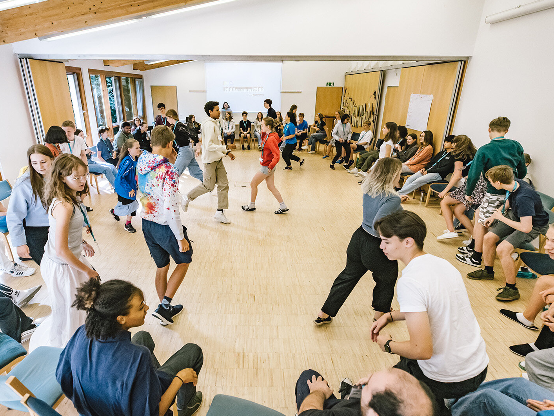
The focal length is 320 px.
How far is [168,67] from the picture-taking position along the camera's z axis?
14061 millimetres

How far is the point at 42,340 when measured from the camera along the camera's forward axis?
2155 millimetres

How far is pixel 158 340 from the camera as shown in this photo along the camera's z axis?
268cm

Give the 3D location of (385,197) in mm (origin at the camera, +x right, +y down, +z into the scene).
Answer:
(826, -77, 2549)

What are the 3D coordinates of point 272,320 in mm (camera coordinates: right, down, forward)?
(-54, 1075, 3077)

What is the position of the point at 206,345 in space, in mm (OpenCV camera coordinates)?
(-614, 1175, 2694)

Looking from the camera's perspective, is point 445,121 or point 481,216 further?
point 445,121

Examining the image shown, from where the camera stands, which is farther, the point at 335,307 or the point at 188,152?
the point at 188,152

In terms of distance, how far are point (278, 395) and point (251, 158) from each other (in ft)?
28.9

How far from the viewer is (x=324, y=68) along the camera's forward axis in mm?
12815

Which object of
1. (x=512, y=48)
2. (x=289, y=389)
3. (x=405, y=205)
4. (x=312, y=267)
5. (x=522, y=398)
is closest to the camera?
(x=522, y=398)

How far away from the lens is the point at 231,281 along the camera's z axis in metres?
3.65

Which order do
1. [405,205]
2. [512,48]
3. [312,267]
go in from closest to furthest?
[312,267] → [512,48] → [405,205]

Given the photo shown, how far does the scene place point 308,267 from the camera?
4.05 m

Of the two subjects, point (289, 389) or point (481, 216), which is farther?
point (481, 216)

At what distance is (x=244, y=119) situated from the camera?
38.3 ft

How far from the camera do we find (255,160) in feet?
33.7

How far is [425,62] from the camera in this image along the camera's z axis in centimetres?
724

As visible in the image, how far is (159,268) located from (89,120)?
358 inches

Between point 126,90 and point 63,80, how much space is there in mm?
7372

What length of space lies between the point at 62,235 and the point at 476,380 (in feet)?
8.17

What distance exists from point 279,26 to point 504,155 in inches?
169

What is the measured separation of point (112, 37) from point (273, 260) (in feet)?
16.7
